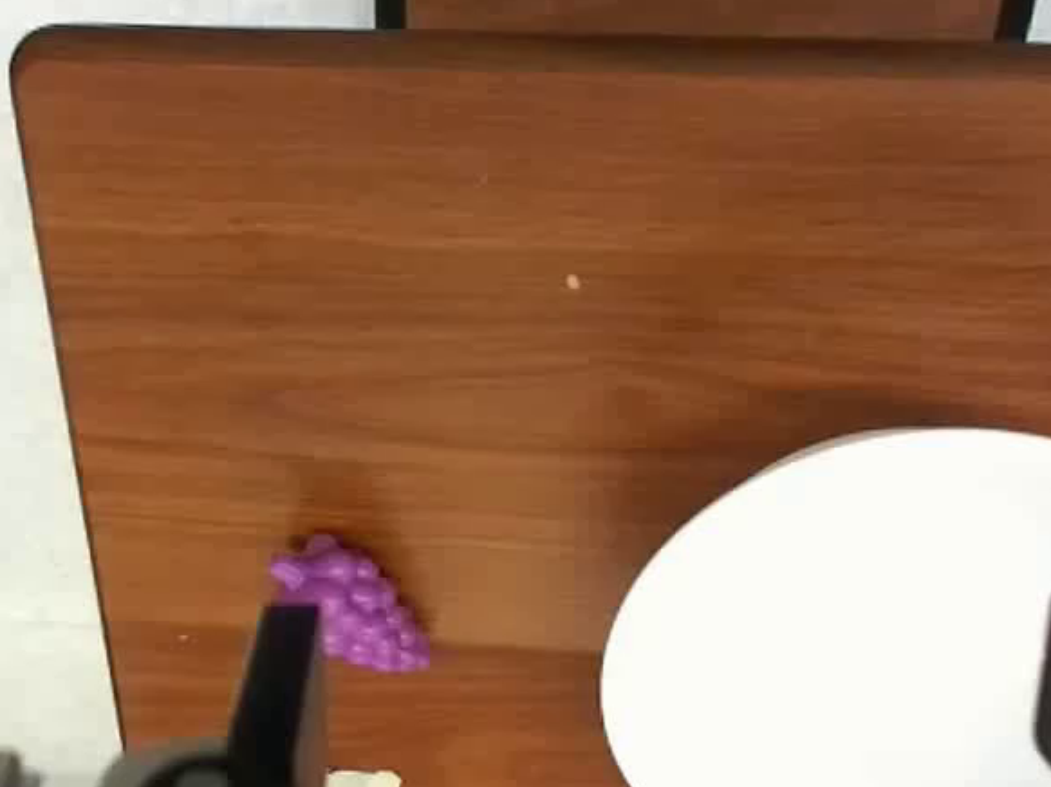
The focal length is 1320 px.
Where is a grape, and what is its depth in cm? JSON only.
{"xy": [367, 607], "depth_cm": 50.4}
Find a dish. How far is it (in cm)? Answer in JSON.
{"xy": [874, 690], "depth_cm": 53.5}
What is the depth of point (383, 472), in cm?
50.8
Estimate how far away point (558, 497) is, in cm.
50.9
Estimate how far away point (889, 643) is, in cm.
52.7
